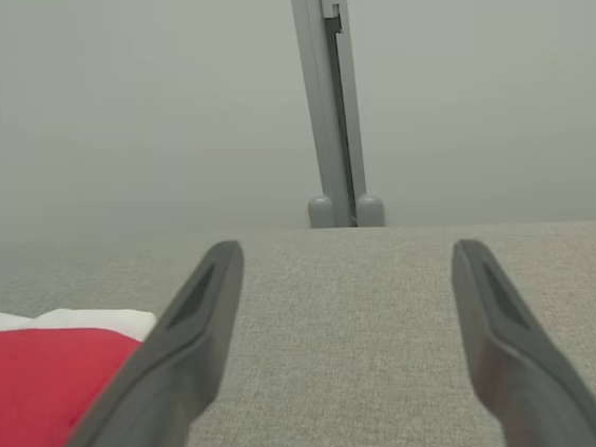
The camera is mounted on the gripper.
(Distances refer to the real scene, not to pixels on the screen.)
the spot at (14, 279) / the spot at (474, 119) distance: 54 cm
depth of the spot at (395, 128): 70 cm
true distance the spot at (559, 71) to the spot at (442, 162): 19 cm
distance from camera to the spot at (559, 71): 61 cm
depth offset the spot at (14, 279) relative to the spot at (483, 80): -19 cm
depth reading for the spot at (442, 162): 70 cm
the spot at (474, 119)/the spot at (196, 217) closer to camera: the spot at (474, 119)
